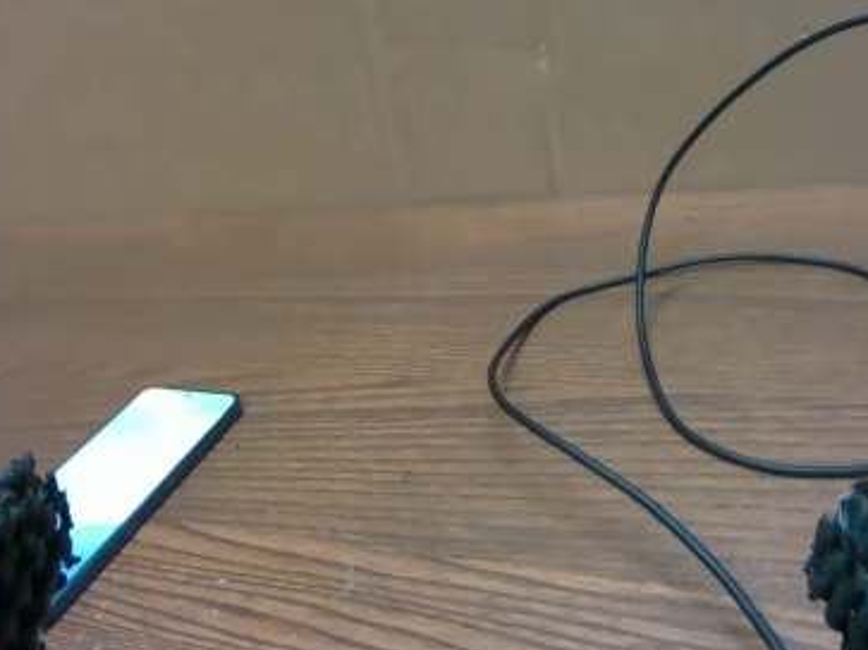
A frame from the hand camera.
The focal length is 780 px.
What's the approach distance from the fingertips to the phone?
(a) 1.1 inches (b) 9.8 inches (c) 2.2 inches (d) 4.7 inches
(b) 9.8 inches
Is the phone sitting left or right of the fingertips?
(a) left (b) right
(a) left
